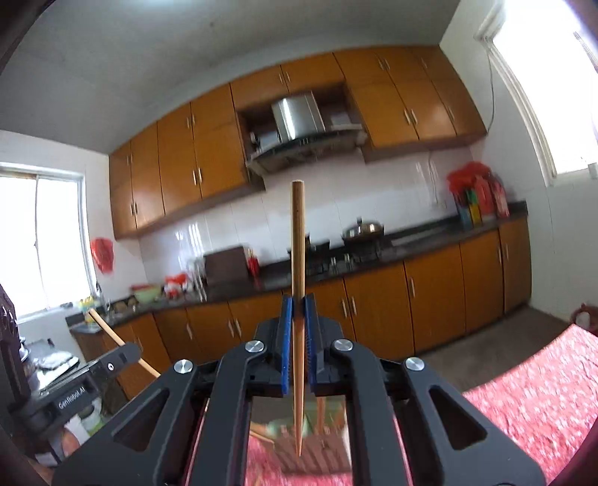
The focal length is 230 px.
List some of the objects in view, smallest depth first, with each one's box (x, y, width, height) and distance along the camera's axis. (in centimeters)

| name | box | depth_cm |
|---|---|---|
| wooden cabinet | [460, 231, 43, 101] | 115.7 |
| wooden cabinet | [405, 245, 61, 108] | 122.3 |
| wooden cabinet | [345, 264, 69, 96] | 128.6 |
| wooden cabinet | [434, 79, 52, 57] | 129.1 |
| wooden cabinet | [306, 279, 49, 62] | 132.6 |
| wooden cabinet | [396, 80, 60, 61] | 134.8 |
| wooden cabinet | [334, 48, 58, 39] | 139.8 |
| range hood | [246, 92, 121, 84] | 139.9 |
| wooden cabinet | [229, 292, 53, 49] | 140.3 |
| wooden cabinet | [351, 84, 67, 64] | 140.4 |
| wooden cabinet | [187, 302, 53, 59] | 145.1 |
| wooden cabinet | [281, 53, 64, 40] | 145.7 |
| wooden cabinet | [231, 65, 57, 46] | 151.3 |
| wooden cabinet | [154, 308, 53, 56] | 151.3 |
| red plastic bag | [90, 238, 24, 36] | 157.3 |
| wooden cabinet | [191, 83, 44, 54] | 158.5 |
| wooden cabinet | [194, 122, 53, 76] | 159.4 |
| wooden cabinet | [157, 104, 44, 111] | 165.9 |
| wooden cabinet | [130, 123, 34, 105] | 172.4 |

